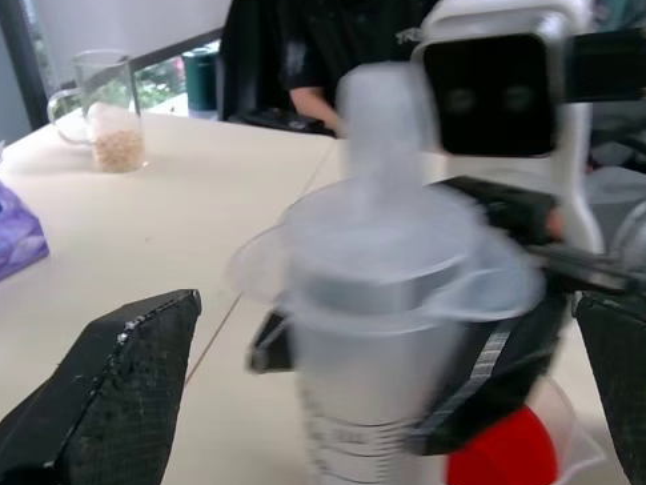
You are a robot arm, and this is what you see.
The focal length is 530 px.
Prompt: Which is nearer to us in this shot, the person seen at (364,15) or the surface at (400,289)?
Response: the surface at (400,289)

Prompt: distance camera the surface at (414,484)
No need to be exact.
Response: 12 cm

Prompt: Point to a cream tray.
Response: This photo doesn't show any cream tray.

